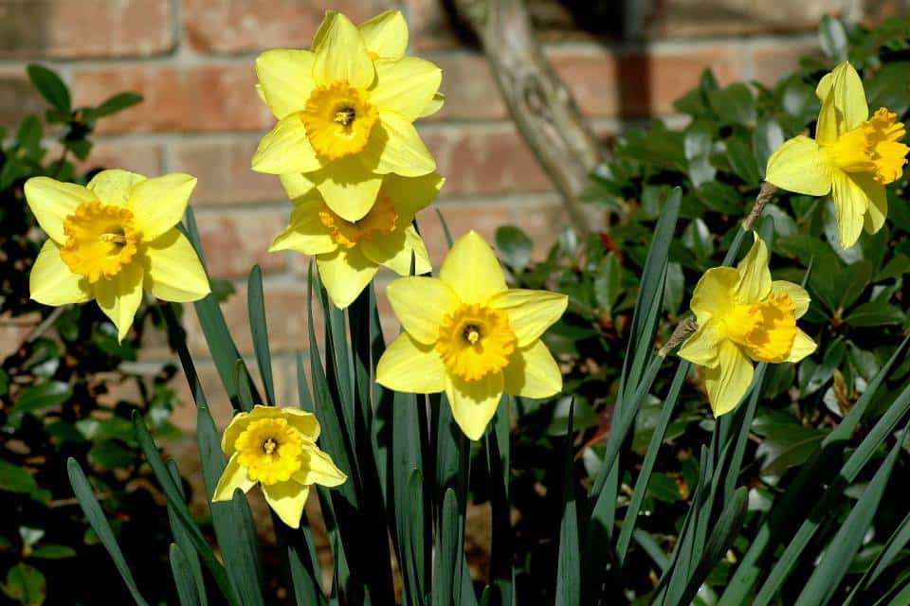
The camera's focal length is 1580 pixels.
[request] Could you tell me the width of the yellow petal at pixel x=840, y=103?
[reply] 25 mm
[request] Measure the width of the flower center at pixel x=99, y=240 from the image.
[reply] 36 mm
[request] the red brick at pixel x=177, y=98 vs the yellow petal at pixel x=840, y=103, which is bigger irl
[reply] The red brick
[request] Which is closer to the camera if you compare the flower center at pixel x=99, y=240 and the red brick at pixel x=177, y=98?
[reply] The flower center
